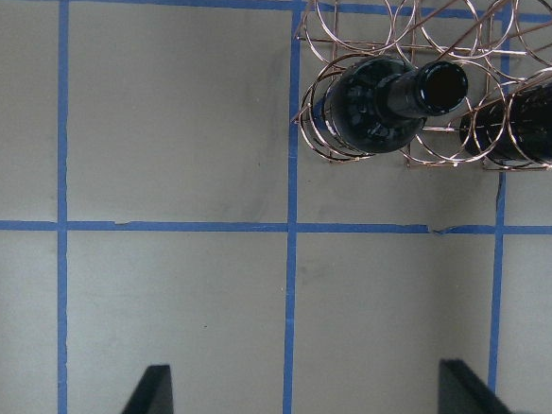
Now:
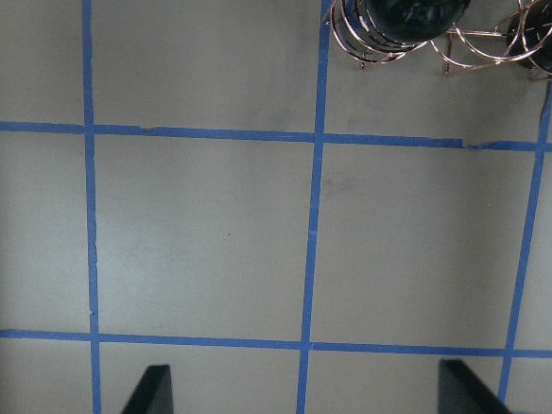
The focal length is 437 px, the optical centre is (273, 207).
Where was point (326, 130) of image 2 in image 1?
[299, 220]
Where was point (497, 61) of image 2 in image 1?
[455, 163]
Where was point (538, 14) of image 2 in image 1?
[486, 115]
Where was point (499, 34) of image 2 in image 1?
[452, 129]
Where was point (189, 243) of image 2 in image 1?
[164, 337]
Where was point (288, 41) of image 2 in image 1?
[260, 138]
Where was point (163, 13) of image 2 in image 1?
[139, 114]
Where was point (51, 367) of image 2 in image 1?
out of view
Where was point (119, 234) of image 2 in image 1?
[91, 332]
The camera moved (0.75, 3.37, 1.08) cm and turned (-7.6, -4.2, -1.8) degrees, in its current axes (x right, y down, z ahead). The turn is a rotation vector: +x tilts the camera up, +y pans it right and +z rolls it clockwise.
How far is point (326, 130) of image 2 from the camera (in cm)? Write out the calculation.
In image 1: (299, 220)
Lens distortion: small
With the camera's turn undone = (299, 220) rotated by (7.6, 4.2, 1.8) degrees = (332, 163)
Shift in y = 163 - 130 = 33 px
Pixels from centre = 163 - 207 = -44 px
Depth = (focal length * move down - pixels from centre * move ahead) / shift = (437 * 3.37 - (-44) * 1.08) / 33 = (1472.69 - (-47.52)) / 33 = 1520.21 / 33 = 46.1 cm
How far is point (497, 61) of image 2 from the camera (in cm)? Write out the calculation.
In image 1: (455, 163)
Lens distortion: small
With the camera's turn undone = (455, 163) rotated by (7.6, 4.2, 1.8) degrees = (501, 107)
Shift in y = 107 - 61 = 46 px
Pixels from centre = 107 - 207 = -100 px
Depth = (focal length * move down - pixels from centre * move ahead) / shift = (437 * 3.37 - (-100) * 1.08) / 46 = (1472.69 - (-108)) / 46 = 1580.69 / 46 = 34.4 cm
